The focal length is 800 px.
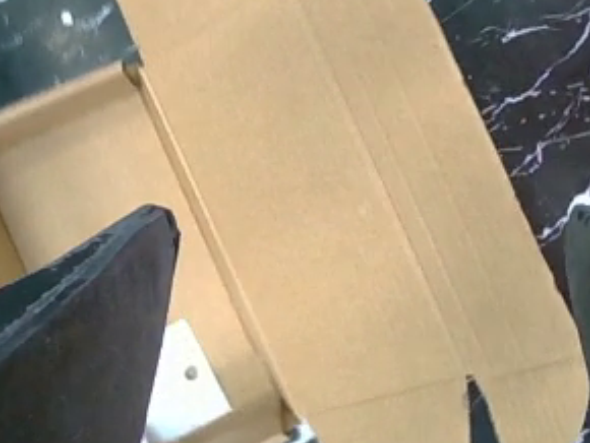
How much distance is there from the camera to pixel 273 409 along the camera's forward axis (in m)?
0.397

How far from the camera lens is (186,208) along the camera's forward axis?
16.15 inches

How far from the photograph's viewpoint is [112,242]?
0.126 metres

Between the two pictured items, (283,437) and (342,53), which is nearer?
(342,53)

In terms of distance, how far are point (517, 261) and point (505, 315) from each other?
0.022 m

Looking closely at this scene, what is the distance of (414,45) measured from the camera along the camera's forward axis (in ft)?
0.902

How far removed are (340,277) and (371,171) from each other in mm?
49

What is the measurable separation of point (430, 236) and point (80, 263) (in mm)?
195

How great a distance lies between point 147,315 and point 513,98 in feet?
1.066

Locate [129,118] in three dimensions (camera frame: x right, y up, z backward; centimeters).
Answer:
(-8.3, 5.2, -40.9)

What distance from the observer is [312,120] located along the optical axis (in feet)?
1.023

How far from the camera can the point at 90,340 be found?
0.110 metres

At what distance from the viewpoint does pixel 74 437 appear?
10.6cm

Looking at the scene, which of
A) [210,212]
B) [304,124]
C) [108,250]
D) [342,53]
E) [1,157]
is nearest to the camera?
[108,250]

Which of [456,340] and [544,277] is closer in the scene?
[544,277]

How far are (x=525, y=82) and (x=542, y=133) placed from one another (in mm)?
29

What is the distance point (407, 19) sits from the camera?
0.273 metres

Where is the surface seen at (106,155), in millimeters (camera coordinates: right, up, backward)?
(-93, 34, -409)

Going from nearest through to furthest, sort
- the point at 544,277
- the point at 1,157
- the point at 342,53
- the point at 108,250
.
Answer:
the point at 108,250, the point at 544,277, the point at 342,53, the point at 1,157

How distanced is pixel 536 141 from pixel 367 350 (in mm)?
164

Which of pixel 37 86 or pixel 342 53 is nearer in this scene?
pixel 342 53

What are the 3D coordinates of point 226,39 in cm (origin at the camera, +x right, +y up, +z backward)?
(-2.8, 7.5, -32.6)

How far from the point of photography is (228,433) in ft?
1.295
